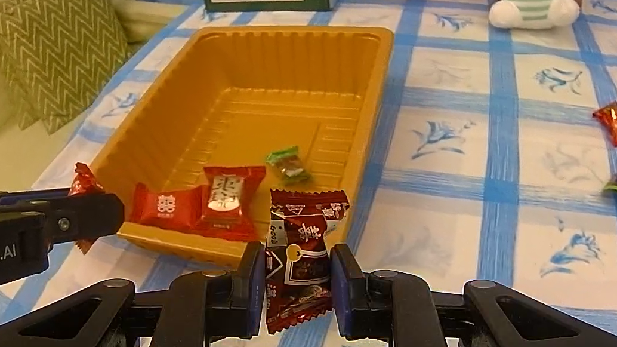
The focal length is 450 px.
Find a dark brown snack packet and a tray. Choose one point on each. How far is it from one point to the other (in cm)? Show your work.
Dark brown snack packet: at (303, 218), depth: about 14.0 cm
Tray: at (240, 94), depth: about 48.4 cm
Offset across the image: about 10.3 cm
Depth offset = 48.4 - 14.0 = 34.4 cm
Straight-line distance = sqrt(offset across the image^2 + depth offset^2) = sqrt(10.3^2 + 34.4^2) = 35.9 cm
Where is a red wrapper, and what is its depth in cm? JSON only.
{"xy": [611, 115], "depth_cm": 34.5}
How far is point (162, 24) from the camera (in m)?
1.229
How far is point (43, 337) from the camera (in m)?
0.062
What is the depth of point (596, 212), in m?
0.293
